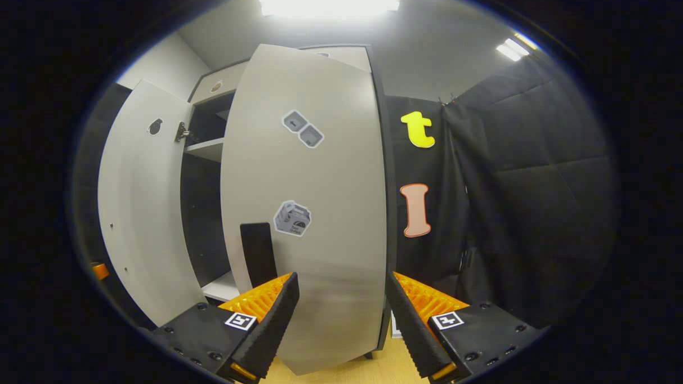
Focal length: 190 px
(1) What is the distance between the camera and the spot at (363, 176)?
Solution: It's 289 mm away.
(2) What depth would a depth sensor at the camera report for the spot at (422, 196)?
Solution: The camera is 886 mm from the spot at (422, 196).
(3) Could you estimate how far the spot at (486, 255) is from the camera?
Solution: 642 mm or so.
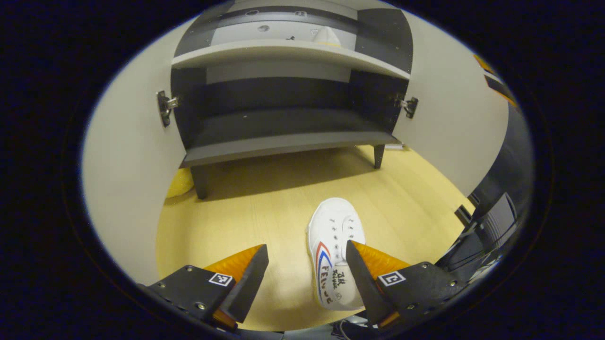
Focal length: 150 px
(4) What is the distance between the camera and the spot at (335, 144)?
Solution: It's 265 mm away.
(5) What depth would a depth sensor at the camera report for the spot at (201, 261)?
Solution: The camera is 169 mm from the spot at (201, 261).
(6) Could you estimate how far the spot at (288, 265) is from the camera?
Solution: 198 mm or so.
